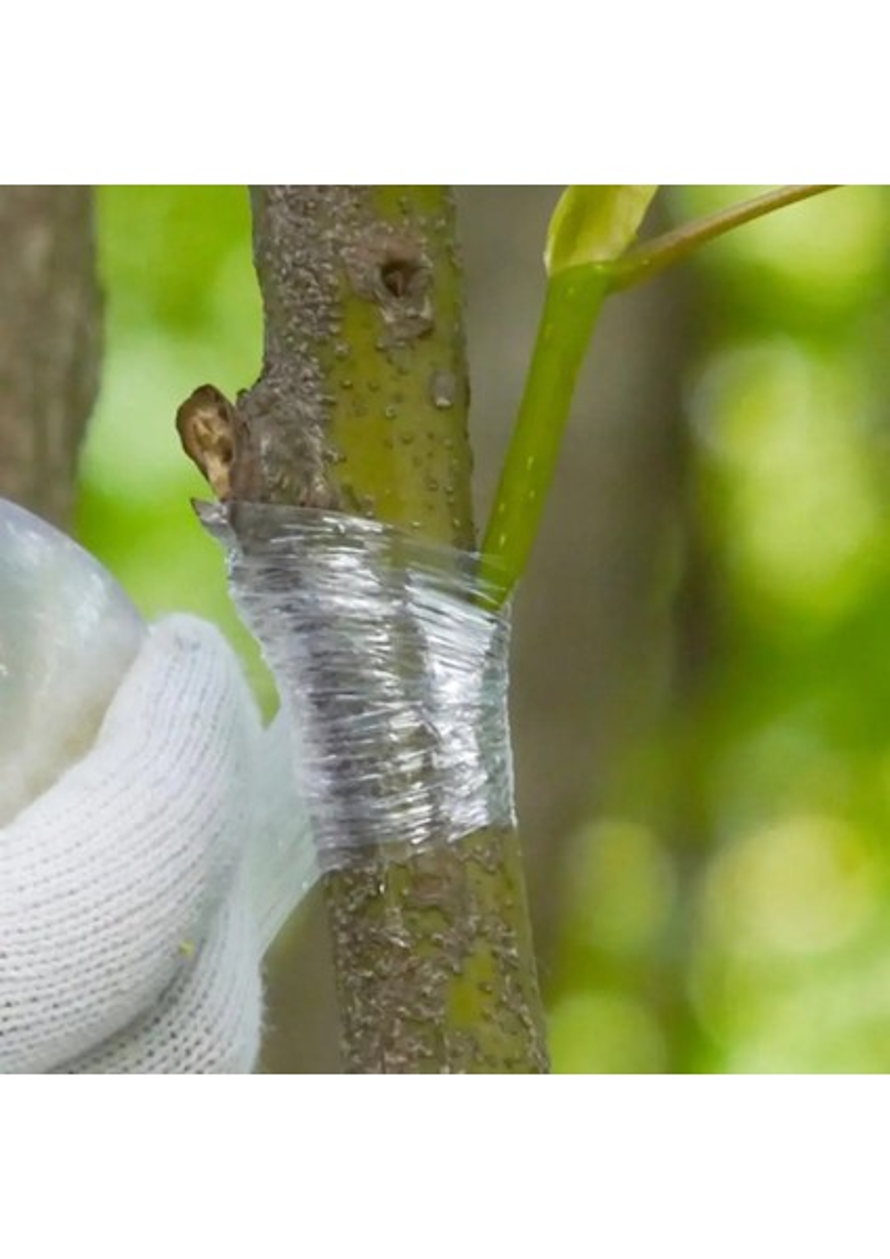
Input: From where this photo was taken, how far away is the transparent plastic film? I need it in centimeters. Digits only.
Output: 40.1
Input: From where this photo was taken, how far away is the green stem at x=565, y=366? I need it in centimeters. Digits only.
Output: 41.7
Input: From where this photo was taken, how far away is the leaf? I need it in centimeters. Digits only.
Output: 41.7
Input: From where this photo was taken, how far away is the grafted branch at x=412, y=477? I need it in centimeters. Digits only.
Output: 39.1
Input: From where this photo was taken, how far away is the point at x=620, y=920? I need it in centimeters. Digits only.
Output: 42.5
Input: From where this photo was taken, how far away is the point at x=227, y=513? I need it in centimeters. Digits only.
Output: 40.1
